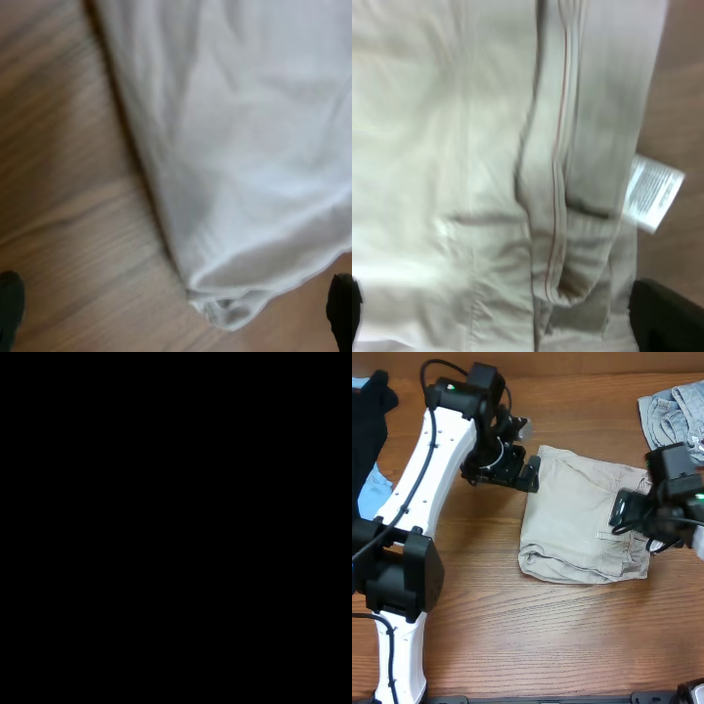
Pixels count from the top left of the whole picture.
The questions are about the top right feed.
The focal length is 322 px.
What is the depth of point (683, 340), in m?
0.070
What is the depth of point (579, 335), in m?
0.217
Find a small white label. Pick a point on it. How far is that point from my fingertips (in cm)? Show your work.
Where the fingertips would meet: pixel (493, 294), depth ≈ 9.5 cm
Small white label: pixel (654, 192), depth ≈ 20.2 cm
Ahead = object depth - fingertip depth = 20.2 - 9.5 = 10.7 cm
Right of the fingertips ≈ 10.2 cm
Down from the fingertips ≈ -2.5 cm
Straight-line distance = √(ahead² + right² + down²) = √(10.7² + 10.2² + (-2.5)²) = 15.0 cm
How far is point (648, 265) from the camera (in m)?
0.210
